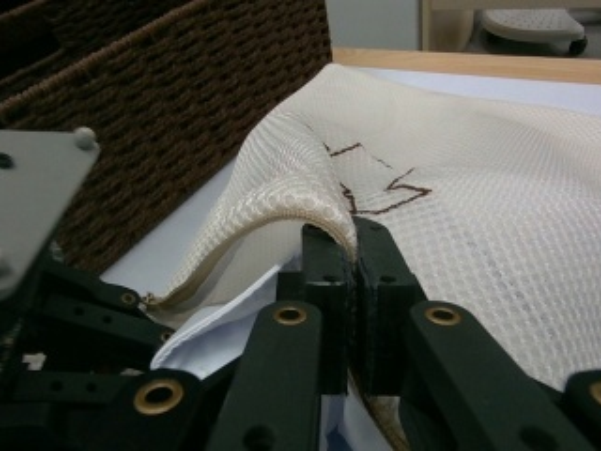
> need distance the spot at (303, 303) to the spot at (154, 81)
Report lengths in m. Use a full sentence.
The spot at (303, 303) and the spot at (154, 81) sit about 0.248 m from each other.
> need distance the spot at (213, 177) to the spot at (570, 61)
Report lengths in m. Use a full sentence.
The spot at (213, 177) and the spot at (570, 61) sit about 0.356 m from each other.
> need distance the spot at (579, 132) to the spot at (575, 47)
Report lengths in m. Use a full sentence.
The spot at (579, 132) and the spot at (575, 47) sit about 1.561 m from each other.
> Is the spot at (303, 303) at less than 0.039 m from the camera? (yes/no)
no
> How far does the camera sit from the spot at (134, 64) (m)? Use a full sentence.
Along the camera's viewing axis, the spot at (134, 64) is 0.259 m out.
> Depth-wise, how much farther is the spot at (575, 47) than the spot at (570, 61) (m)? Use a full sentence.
How much farther the spot at (575, 47) is than the spot at (570, 61) from the camera: 1.076 m.
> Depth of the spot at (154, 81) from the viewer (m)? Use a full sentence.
The image puts the spot at (154, 81) at a depth of 0.274 m.
